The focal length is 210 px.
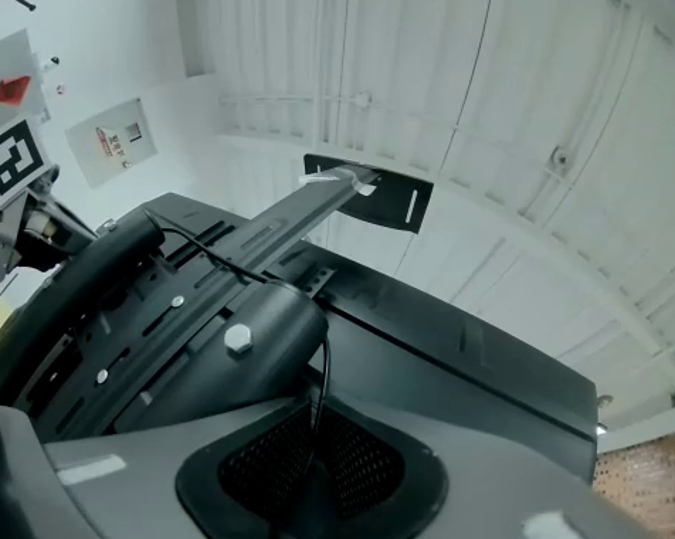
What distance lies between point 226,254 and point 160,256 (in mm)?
98

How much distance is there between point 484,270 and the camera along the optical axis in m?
1.481

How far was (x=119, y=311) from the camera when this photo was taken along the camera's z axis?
0.143 meters

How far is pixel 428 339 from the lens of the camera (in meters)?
0.248

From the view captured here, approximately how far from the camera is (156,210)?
0.459m

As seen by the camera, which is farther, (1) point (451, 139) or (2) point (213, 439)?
(1) point (451, 139)

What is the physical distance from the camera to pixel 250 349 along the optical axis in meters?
0.097

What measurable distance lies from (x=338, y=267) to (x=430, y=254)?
4.953 ft

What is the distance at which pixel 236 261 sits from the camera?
0.609 feet

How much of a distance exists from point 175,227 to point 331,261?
34.7 cm

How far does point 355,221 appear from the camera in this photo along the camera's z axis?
184.7 centimetres

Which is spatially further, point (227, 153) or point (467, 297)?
point (227, 153)

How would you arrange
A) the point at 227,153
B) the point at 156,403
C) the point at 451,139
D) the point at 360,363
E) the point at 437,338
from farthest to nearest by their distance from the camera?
the point at 227,153, the point at 451,139, the point at 437,338, the point at 360,363, the point at 156,403

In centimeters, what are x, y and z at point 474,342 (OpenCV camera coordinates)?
(18.5, 9.3, 25.4)

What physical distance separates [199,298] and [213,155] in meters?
2.269

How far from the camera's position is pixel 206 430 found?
0.057m

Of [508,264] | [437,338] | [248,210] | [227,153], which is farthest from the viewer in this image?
[248,210]

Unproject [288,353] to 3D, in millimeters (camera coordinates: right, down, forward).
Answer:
(-25, 44, 105)

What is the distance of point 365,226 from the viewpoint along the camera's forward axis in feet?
5.976

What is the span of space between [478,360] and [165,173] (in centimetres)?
221.0

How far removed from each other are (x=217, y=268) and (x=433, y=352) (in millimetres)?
251

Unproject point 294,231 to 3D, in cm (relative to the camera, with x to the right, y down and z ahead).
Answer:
(-4.5, -4.0, 22.3)

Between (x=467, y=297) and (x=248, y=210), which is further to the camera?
(x=248, y=210)
